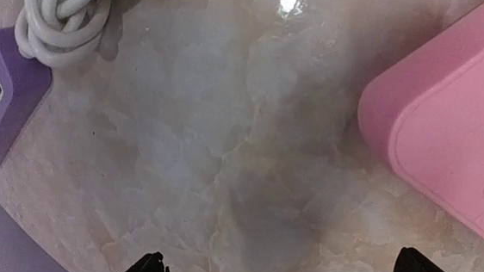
Operator: To stack the purple power strip @ 25,79 on top of the small pink adapter @ 456,118, which way across the picture must the purple power strip @ 25,79 be moved, left or right?
Robot: right
Operator: Applying a synthetic depth-of-field filter focused right near the lens, which would lose less detail, the purple power strip @ 25,79 or the small pink adapter @ 456,118?
Robot: the small pink adapter
Operator: First claim: the small pink adapter @ 456,118 is nearer the camera than the purple power strip @ 25,79. Second claim: the purple power strip @ 25,79 is nearer the camera than the small pink adapter @ 456,118. Which is false, the first claim or the second claim?
Robot: the second claim
Operator: From the camera's view, a person staring at the small pink adapter @ 456,118 hears 'look at the purple power strip @ 25,79'. Which way do they turn, left or right?
Robot: left
